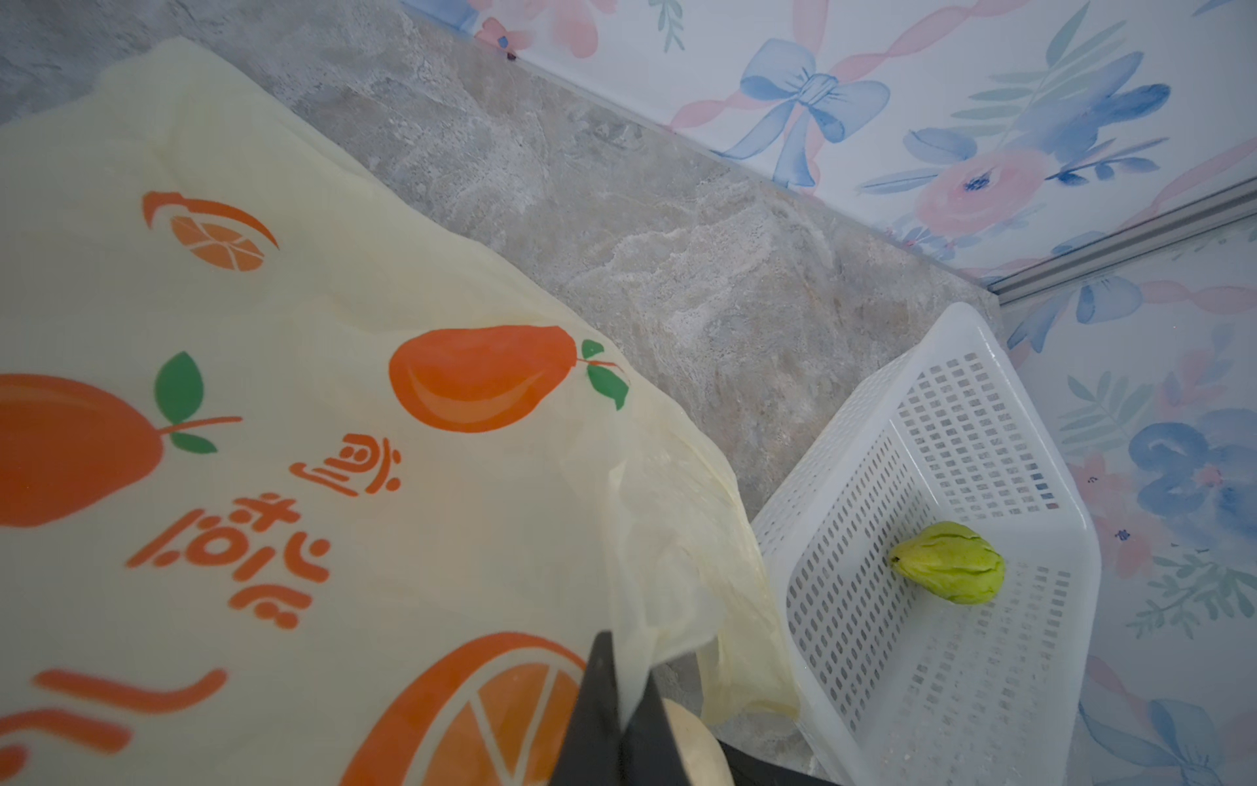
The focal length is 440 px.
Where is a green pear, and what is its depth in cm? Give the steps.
Location: (952, 562)
Edge pixels: (932, 593), (969, 529)
Span in pixels = sqrt((969 - 932)**2 + (593 - 529)**2) = 74 px
Real span ~ 6.4 cm
Distance = focal length * real span / span in pixels = 440 * 6.4 / 74 = 38.1 cm
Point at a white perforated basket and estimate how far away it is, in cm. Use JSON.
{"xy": [850, 544], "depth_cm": 40.0}
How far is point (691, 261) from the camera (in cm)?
37.8
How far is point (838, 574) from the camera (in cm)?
38.6
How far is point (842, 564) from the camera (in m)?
0.390
